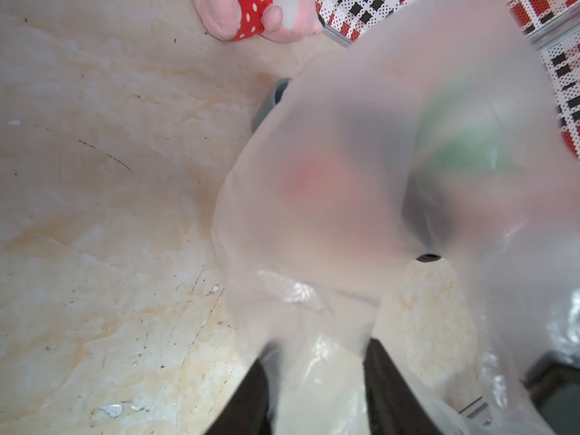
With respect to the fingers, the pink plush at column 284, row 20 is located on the left.
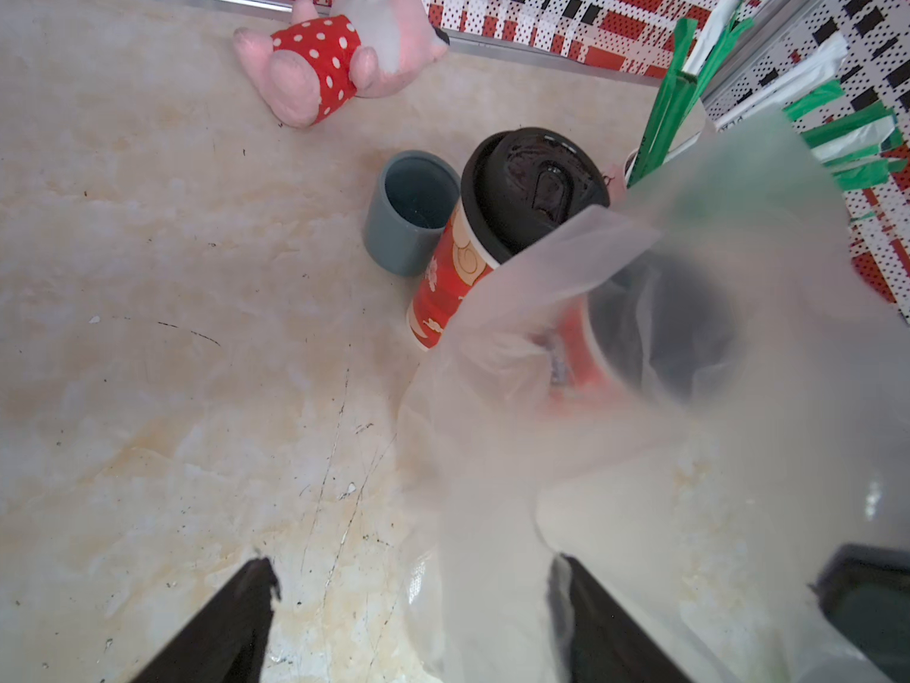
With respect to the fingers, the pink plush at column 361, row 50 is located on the left.
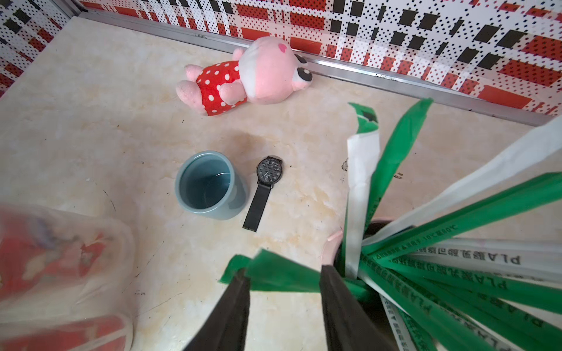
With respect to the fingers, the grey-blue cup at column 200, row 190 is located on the left.
